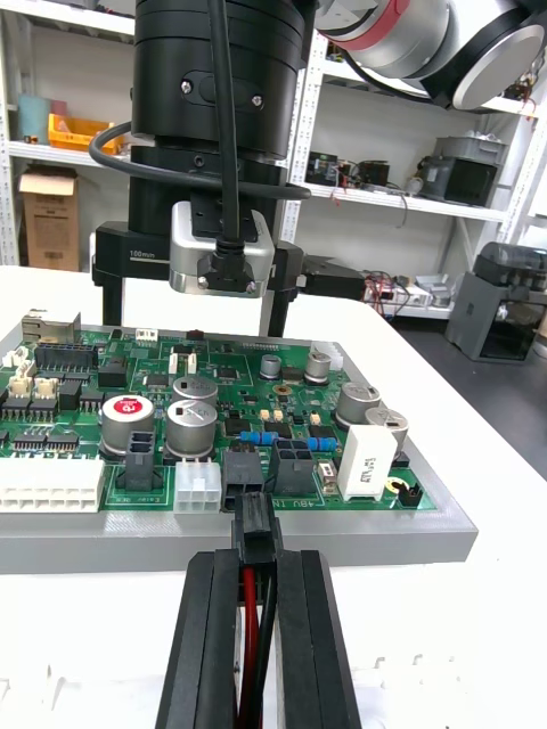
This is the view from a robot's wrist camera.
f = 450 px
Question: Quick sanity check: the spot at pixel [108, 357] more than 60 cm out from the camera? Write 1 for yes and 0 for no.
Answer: 0

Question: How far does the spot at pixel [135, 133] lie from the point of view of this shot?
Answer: It's 23.9 cm away.

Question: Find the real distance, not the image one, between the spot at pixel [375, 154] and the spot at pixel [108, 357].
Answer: Just about 286.1 cm.

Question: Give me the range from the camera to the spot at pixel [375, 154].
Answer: 269.5 cm, roughly.

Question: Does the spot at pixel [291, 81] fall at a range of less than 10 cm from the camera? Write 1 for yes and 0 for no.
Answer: 0

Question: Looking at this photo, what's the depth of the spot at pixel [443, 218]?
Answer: Its depth is about 281.3 cm.

